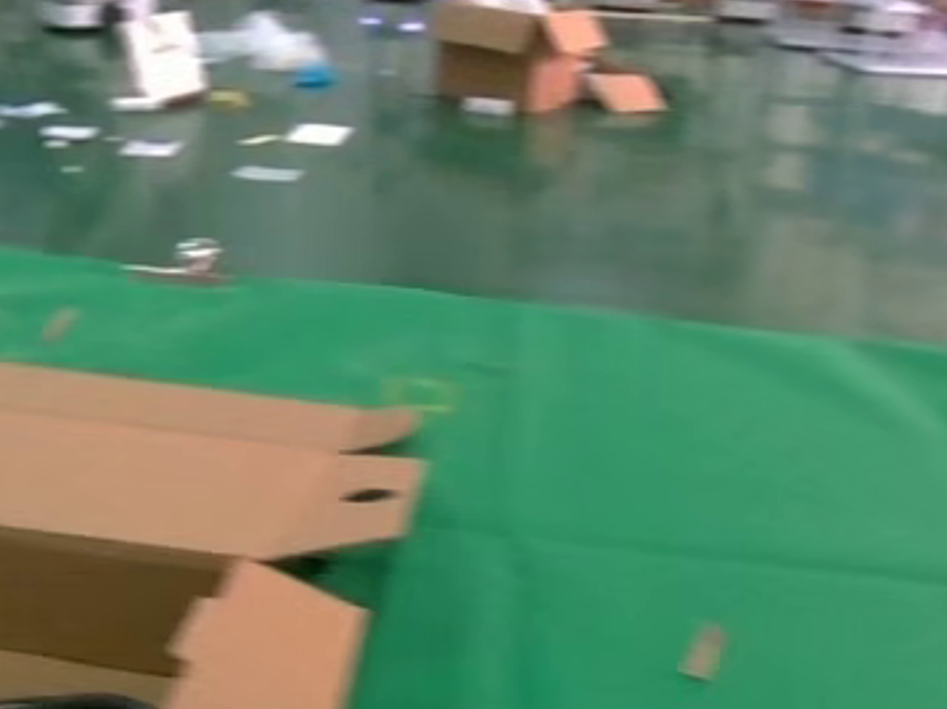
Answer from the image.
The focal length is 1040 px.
The box @ (501, 54) width?
0.33 metres
how big is the box @ (501, 54) lengthwise
0.59 metres
